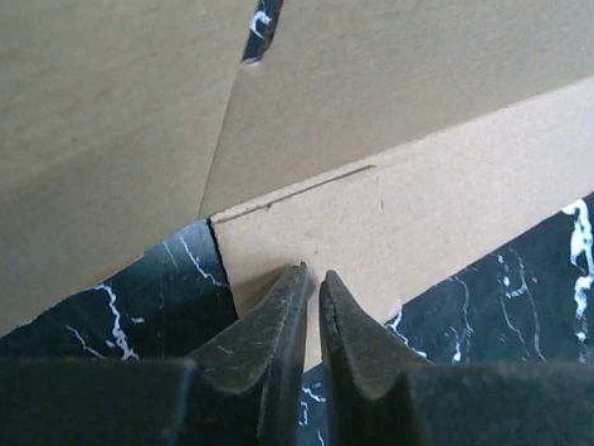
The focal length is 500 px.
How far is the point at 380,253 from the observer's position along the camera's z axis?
17.6cm

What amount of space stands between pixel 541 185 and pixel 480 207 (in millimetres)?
49

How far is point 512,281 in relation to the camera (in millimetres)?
231

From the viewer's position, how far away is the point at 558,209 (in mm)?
246

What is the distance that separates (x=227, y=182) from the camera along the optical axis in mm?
131

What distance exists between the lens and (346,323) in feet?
0.321

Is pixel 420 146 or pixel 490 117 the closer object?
pixel 420 146

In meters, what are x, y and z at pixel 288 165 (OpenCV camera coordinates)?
(-0.002, -0.017, 0.145)

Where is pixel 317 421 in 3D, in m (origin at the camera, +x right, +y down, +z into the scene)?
(0.007, 0.068, 0.170)

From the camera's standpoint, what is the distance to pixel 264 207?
0.149m

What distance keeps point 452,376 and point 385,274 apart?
0.148 m

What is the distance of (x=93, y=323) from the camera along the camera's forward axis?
0.122m

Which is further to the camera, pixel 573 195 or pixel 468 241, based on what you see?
pixel 573 195

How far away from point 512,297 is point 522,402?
0.727 ft

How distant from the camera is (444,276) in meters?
0.200

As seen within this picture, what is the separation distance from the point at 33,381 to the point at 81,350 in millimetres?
97

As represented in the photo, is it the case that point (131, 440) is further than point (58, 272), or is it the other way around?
point (58, 272)

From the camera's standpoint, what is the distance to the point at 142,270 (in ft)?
0.419

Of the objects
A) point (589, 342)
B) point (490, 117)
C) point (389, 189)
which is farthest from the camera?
point (589, 342)

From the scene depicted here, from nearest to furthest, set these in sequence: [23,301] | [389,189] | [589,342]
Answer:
[23,301]
[389,189]
[589,342]

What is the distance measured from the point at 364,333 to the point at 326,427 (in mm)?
96

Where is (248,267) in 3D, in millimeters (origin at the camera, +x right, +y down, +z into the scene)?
(-14, 13, 147)

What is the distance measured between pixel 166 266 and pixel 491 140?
0.144 m
